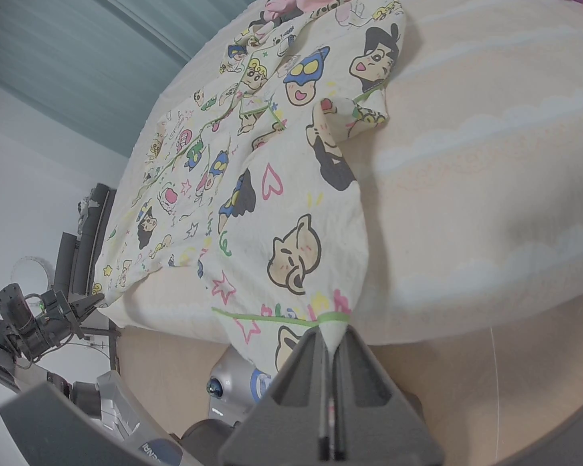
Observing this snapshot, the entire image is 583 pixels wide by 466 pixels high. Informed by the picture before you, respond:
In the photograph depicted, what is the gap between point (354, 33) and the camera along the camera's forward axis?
11.1cm

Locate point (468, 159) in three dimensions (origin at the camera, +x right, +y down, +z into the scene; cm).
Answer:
(9.3, -3.9, 8.2)

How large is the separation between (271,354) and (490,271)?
124mm

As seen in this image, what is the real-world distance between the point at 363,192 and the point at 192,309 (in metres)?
0.20

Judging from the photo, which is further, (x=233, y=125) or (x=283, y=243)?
(x=233, y=125)

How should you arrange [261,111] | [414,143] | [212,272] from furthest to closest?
[261,111], [212,272], [414,143]

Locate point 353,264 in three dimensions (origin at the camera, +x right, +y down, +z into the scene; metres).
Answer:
(0.028, 0.014, 0.090)

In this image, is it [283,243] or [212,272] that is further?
[212,272]

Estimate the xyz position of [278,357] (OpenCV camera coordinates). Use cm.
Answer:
(-0.9, 7.2, 11.2)

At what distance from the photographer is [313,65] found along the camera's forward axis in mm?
133

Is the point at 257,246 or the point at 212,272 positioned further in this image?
the point at 212,272

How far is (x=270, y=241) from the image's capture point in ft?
0.41

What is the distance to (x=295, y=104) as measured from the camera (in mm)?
154

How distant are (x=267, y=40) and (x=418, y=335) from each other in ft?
1.28

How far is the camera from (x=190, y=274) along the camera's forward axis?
211 millimetres

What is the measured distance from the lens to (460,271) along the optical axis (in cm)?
7.9

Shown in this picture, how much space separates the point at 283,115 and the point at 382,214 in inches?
4.81

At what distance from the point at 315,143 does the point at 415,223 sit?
0.07 meters

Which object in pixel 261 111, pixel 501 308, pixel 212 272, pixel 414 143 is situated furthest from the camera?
pixel 261 111

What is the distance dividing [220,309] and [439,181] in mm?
162

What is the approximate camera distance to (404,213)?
99 millimetres

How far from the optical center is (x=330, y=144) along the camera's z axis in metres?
0.10

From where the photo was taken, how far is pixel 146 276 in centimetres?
29.5
